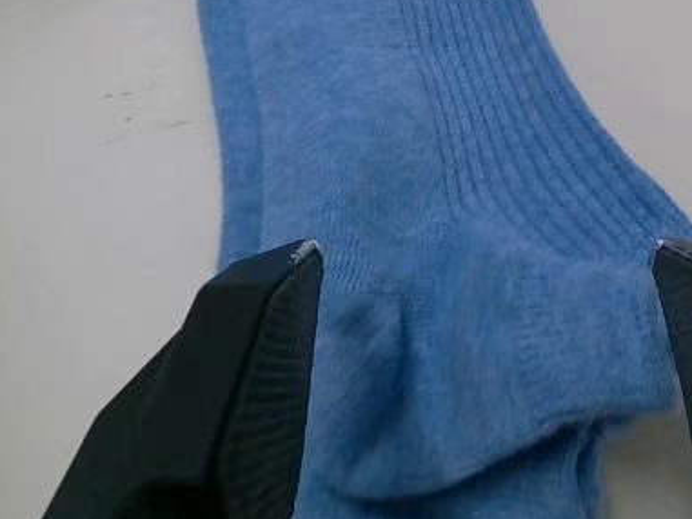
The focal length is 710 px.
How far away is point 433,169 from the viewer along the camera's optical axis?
160mm

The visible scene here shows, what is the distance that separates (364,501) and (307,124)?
89mm

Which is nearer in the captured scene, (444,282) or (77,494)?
(77,494)

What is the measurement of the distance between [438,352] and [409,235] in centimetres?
3.2

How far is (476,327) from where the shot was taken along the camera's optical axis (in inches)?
4.67

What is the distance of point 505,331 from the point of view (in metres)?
0.113

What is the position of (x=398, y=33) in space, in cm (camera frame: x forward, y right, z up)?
(19.2, 1.5, 6.3)

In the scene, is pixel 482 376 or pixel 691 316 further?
pixel 482 376

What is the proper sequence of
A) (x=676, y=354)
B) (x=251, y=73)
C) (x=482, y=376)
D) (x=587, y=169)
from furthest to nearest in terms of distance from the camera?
(x=251, y=73)
(x=587, y=169)
(x=482, y=376)
(x=676, y=354)

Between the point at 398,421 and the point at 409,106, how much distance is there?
0.080m

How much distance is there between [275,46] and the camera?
0.191m

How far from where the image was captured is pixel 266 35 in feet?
0.634

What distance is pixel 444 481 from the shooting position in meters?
0.116

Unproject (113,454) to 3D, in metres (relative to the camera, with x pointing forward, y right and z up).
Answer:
(0.066, -0.020, -0.017)

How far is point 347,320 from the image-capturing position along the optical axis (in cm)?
13.2

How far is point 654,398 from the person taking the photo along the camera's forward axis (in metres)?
0.098

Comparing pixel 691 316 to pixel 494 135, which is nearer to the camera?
pixel 691 316

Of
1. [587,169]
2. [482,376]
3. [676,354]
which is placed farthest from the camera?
[587,169]

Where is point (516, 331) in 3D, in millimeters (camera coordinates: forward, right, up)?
(112, 27, -11)

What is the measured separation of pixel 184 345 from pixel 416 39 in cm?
14.1

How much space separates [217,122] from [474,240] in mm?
80

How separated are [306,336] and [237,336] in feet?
0.085

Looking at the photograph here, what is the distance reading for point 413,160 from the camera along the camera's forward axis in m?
0.161
